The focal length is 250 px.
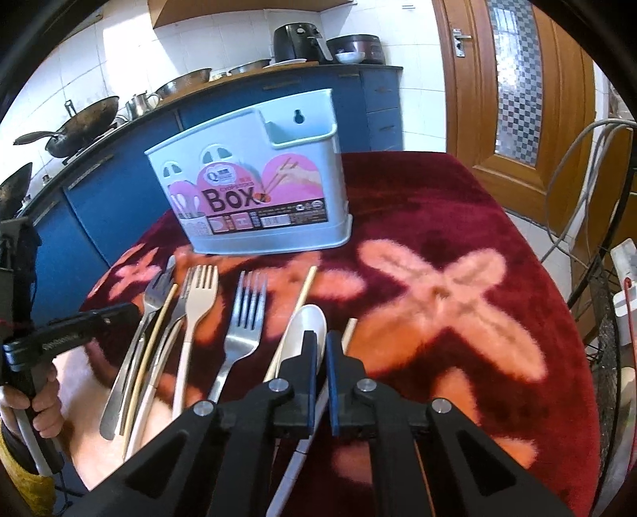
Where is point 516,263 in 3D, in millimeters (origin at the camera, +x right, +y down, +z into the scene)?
(184, -12, 174)

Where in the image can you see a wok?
(83,123)

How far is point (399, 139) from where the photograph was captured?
1.31 m

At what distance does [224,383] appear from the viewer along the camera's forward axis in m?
0.14

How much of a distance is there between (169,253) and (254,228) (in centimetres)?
14.8

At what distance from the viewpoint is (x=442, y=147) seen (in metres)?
1.20

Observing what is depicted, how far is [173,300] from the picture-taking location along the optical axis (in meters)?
0.21

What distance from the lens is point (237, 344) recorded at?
0.16 m

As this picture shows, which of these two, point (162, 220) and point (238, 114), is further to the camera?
point (162, 220)

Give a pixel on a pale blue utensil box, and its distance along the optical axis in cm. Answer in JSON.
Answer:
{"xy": [255, 191], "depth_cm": 19.8}

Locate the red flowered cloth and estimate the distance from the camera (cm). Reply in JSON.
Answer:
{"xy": [458, 247], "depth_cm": 20.3}

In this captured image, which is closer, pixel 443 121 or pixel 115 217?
pixel 115 217

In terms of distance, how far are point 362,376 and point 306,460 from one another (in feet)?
0.20

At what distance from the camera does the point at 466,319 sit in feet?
0.47

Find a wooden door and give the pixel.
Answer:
[518,80]

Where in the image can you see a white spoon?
(303, 326)

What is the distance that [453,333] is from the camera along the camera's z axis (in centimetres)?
13.7

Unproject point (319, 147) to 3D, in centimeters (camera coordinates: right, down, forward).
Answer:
(0.0, -9.9, 17.0)

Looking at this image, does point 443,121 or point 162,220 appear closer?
point 162,220

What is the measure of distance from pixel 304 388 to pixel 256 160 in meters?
0.17

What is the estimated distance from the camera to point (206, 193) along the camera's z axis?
20.3 centimetres

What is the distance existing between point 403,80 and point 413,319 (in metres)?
1.55
